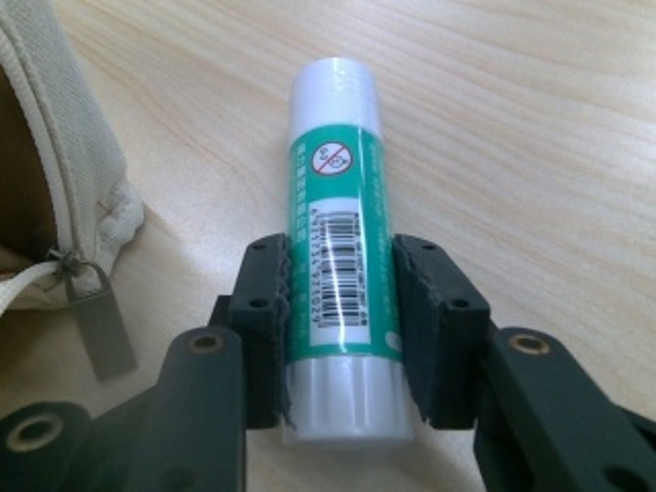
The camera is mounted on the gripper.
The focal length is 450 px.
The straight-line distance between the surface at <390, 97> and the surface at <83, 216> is 10.4 cm.
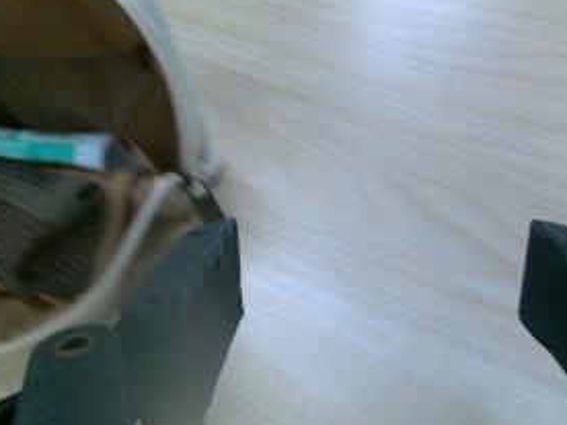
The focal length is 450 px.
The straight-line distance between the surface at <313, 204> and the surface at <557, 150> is 11.3 cm.
